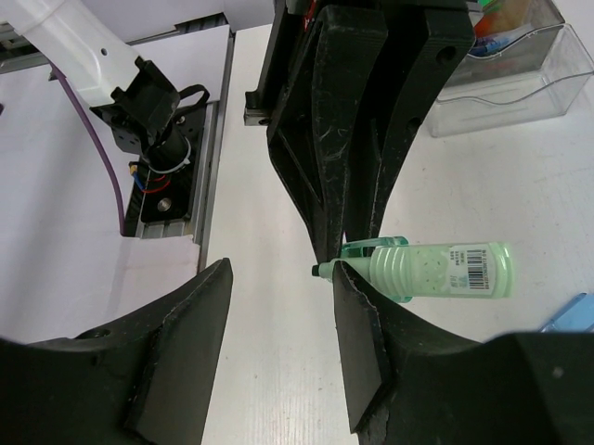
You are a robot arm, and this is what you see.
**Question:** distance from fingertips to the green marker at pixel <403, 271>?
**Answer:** The green marker at pixel <403, 271> lies roughly 4.8 cm from the fingertips.

